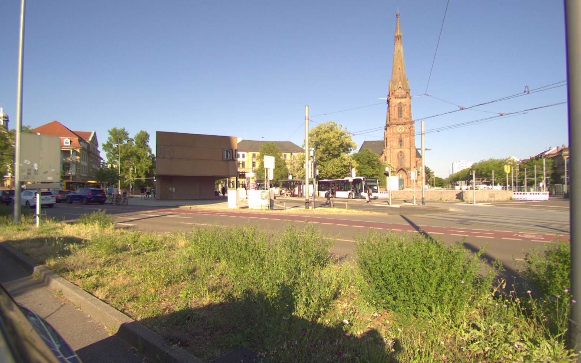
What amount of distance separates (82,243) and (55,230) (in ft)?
11.6

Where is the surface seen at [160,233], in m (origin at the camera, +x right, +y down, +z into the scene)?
(-4.38, 1.80, 10.55)

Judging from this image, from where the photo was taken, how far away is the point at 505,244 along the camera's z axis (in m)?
8.05

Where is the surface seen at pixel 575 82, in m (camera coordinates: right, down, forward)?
(2.35, -0.78, 2.46)

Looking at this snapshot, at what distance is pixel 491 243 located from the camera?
27.3 ft

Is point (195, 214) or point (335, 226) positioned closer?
point (335, 226)

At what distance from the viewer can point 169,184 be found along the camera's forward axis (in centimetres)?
3695

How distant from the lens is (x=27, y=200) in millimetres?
24349

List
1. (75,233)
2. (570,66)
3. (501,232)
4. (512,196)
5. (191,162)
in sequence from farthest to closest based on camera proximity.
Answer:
(512,196)
(191,162)
(501,232)
(75,233)
(570,66)

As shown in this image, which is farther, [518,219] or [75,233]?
[518,219]

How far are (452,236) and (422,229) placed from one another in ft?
5.08

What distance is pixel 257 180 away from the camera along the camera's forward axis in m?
28.0

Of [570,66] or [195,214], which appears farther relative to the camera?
[195,214]

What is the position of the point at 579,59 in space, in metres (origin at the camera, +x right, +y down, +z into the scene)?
(2.33, -0.93, 2.39)

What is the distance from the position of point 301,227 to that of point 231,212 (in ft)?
28.4

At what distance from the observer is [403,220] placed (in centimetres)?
1466

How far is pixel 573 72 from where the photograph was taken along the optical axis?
8.05ft

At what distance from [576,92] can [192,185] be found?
38.2m

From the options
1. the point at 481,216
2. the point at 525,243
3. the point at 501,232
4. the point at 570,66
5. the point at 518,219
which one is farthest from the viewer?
the point at 481,216

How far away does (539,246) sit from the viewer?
25.5 ft

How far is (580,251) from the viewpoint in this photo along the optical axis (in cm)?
711

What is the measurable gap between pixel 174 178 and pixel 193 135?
20.6 feet

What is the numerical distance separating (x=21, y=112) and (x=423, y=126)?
1043 inches
